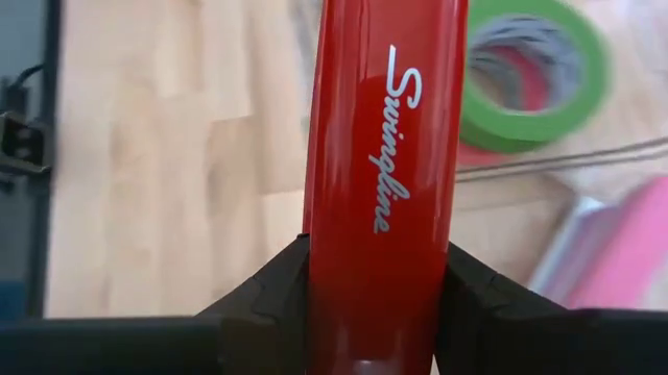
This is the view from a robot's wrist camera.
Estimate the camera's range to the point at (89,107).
Depth: 33.3 centimetres.

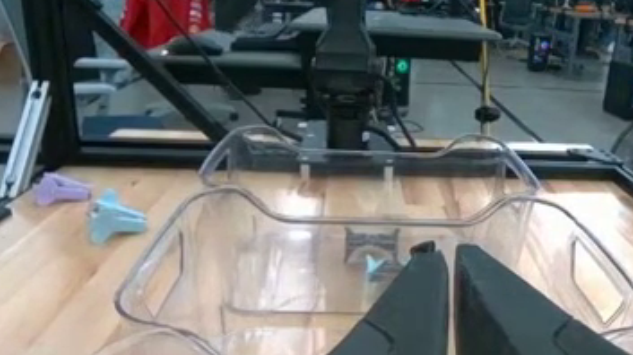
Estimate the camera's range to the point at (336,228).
Depth: 49.2 centimetres.

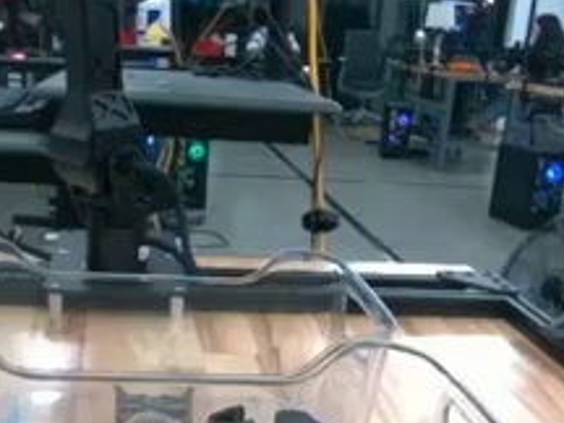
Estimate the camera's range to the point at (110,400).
Depth: 46.9 centimetres.

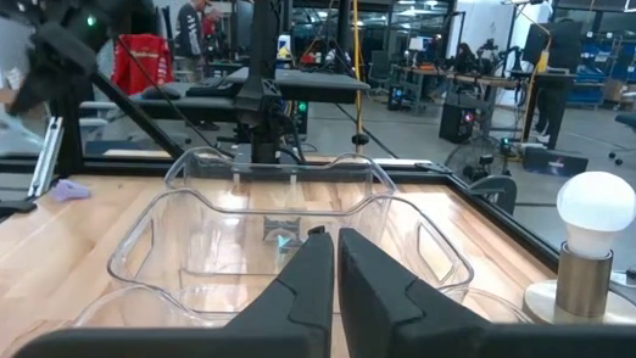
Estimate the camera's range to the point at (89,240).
Depth: 49.1 centimetres.

